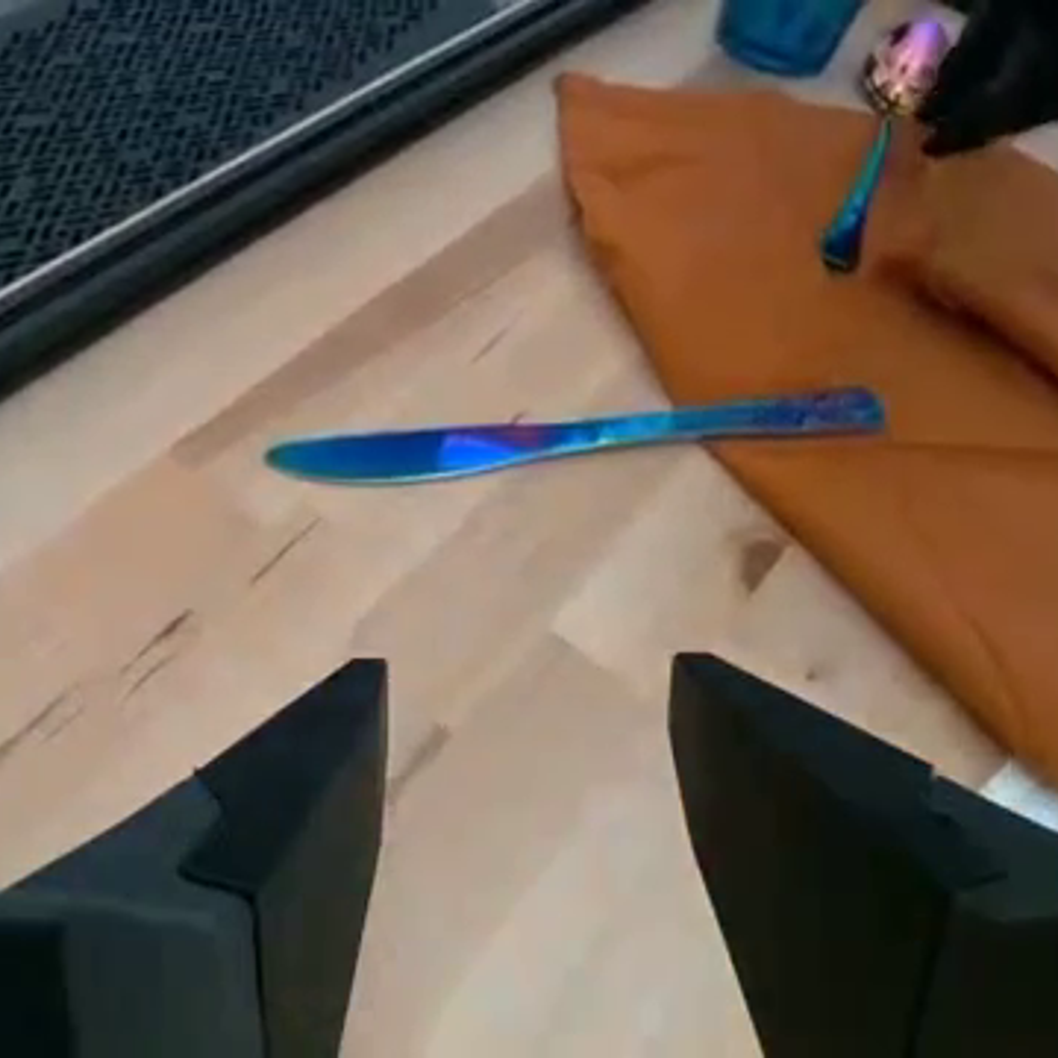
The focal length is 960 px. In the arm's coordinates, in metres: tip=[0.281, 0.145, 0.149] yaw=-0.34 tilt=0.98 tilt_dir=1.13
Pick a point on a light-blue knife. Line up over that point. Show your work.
Light-blue knife: at (577, 442)
Spot straight below the gripper: (404, 978)
Gap right in the picture ≈ 0.055 m
Gap up in the picture ≈ 0.174 m
Picture right, in the arm's axes = (cos(yaw), sin(yaw)) = (cos(-0.34), sin(-0.34)) = (0.943, -0.333)
Picture up, in the arm's axes = (-sin(yaw), cos(yaw)) = (0.333, 0.943)
Move = gap right · picture right + gap up · picture up = 0.055 · (0.943, -0.333) + 0.174 · (0.333, 0.943) = (0.110, 0.146) m
New position = tip + move = (0.281, 0.145) + (0.110, 0.146) = (0.391, 0.291) m
Distance to move = √(0.110² + 0.146²) = 0.183 m
Lined up to begin with (within 0.02 m)? 0.183 ≥ 0.02, so no
